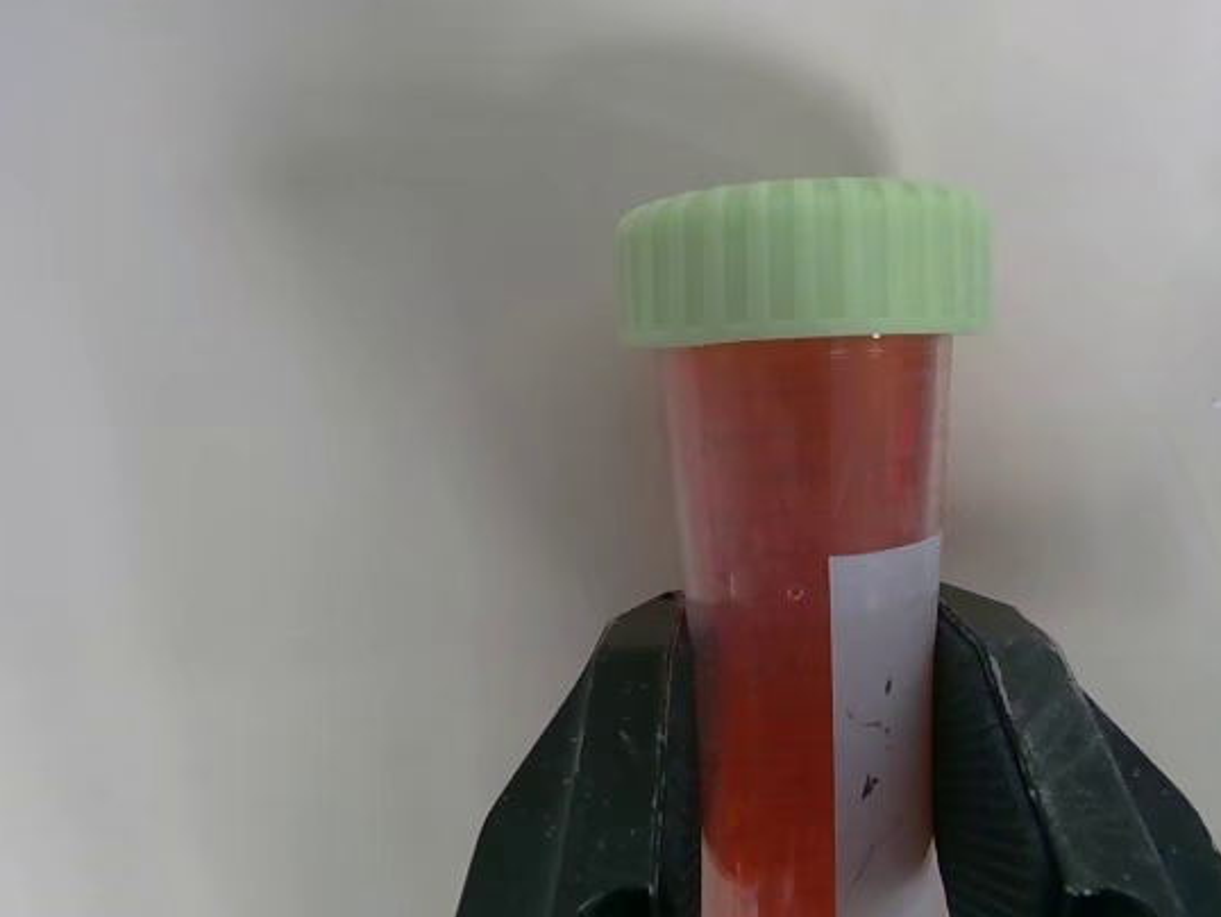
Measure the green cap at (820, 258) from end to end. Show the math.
True span ≈ 3.1 cm
Edges: (620, 268), (987, 251)
Span in pixels = √((987 - 620)² + (268 - 251)²) = 367 px
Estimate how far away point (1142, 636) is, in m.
0.11
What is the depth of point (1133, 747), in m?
0.07
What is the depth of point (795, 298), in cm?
6.9
